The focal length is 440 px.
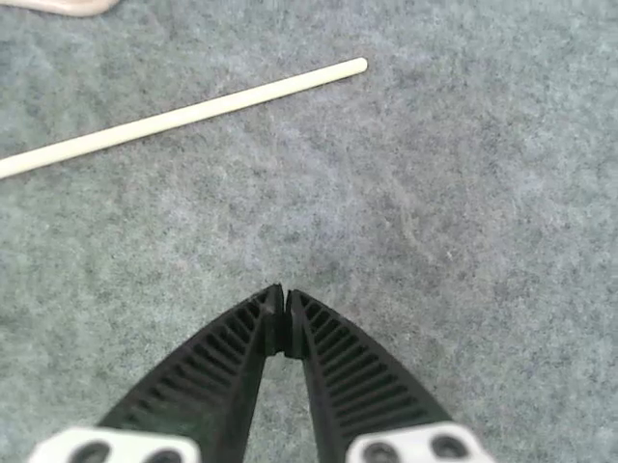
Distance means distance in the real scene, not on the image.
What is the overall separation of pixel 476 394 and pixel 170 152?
0.146 meters

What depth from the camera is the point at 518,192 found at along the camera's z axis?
18.4cm

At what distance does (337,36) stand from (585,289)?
0.147 m

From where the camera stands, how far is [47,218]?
0.488 ft

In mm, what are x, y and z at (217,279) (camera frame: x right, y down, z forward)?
(-31, 19, 156)

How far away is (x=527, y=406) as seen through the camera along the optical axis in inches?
6.71

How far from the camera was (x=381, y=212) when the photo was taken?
17.1 centimetres

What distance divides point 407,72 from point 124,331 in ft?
0.483

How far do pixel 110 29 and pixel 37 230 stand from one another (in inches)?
3.04

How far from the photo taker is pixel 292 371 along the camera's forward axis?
0.506 ft

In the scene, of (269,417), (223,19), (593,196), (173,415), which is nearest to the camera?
(173,415)

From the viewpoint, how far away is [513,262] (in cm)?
17.9

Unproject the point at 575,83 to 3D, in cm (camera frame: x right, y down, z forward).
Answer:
(12.3, -6.5, 19.9)

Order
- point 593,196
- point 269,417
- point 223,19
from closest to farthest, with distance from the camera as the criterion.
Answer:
point 269,417 < point 223,19 < point 593,196

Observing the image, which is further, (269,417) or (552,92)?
(552,92)

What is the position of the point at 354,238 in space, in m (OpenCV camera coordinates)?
(0.019, 0.005, 0.167)

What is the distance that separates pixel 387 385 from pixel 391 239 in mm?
85

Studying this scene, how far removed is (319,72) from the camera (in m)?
0.175

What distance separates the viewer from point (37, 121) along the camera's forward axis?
152 millimetres

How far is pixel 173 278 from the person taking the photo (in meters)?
0.153

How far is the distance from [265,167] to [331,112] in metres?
0.035

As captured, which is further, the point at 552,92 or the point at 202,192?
the point at 552,92
